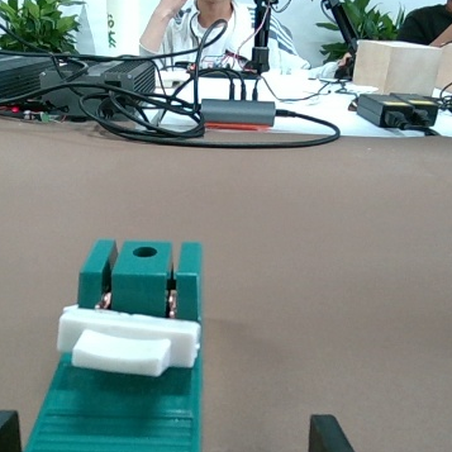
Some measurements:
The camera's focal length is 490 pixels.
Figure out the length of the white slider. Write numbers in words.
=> Four centimetres
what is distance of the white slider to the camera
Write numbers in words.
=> Thirteen centimetres
